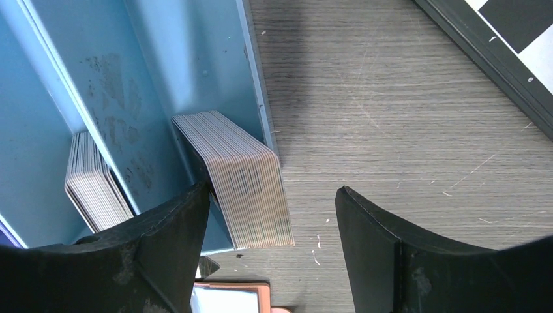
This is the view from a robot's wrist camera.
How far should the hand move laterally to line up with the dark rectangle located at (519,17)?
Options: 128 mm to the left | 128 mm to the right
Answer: 128 mm to the right
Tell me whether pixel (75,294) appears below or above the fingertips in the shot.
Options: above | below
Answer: below
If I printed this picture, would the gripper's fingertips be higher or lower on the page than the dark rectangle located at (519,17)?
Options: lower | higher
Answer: lower
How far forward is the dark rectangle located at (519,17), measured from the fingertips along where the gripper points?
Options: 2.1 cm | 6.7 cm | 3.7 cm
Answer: 6.7 cm
